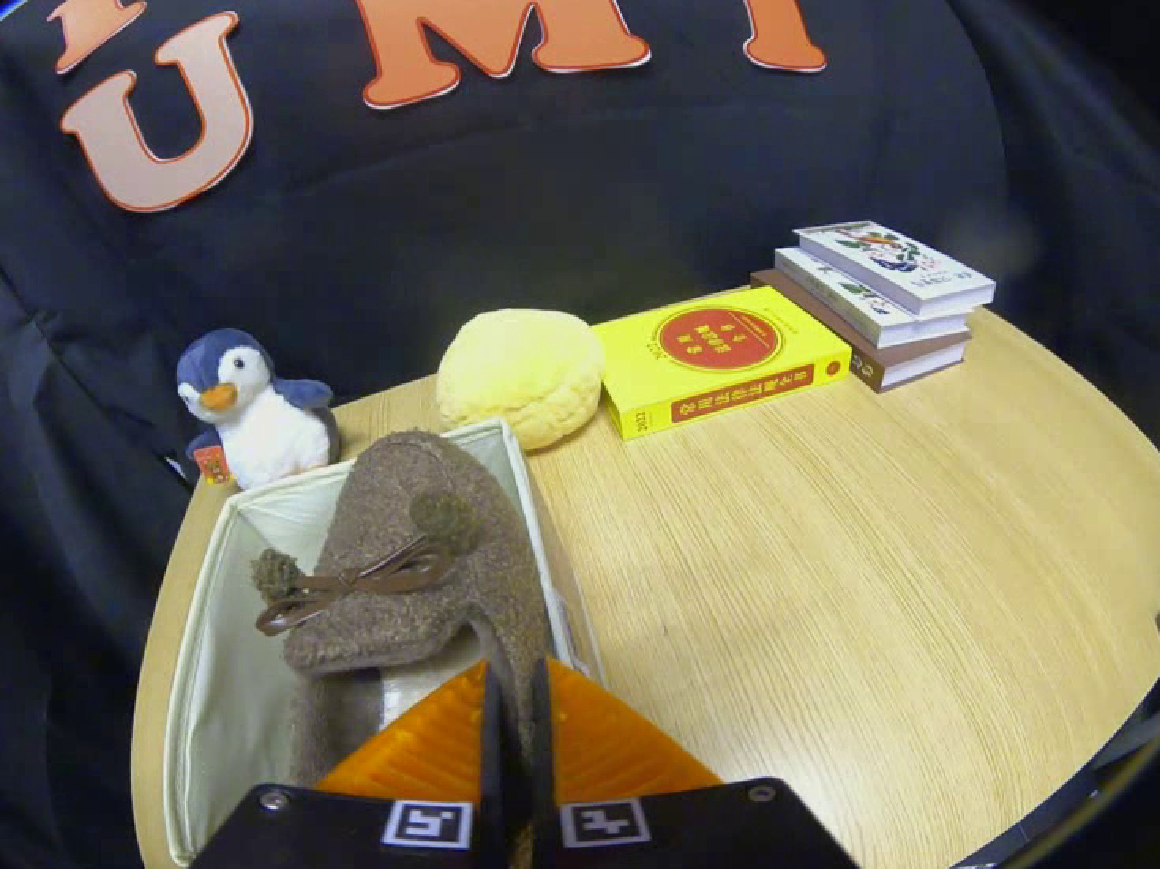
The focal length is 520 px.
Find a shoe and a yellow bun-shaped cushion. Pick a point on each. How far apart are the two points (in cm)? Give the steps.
Shoe: at (411, 562), depth ≈ 15.7 cm
Yellow bun-shaped cushion: at (521, 372), depth ≈ 43.7 cm
Offset in the image plane ≈ 12.5 cm
Depth offset = 43.7 − 15.7 = 28.0 cm
Total distance = √(offset in the image plane² + depth offset²) = √(12.5² + 28.0²) = 30.7 cm
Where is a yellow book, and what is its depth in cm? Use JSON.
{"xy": [718, 365], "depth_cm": 48.4}
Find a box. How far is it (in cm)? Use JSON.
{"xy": [205, 656], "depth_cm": 21.6}
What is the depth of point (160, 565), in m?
0.782
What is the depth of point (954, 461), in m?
0.356
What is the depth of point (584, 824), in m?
0.062
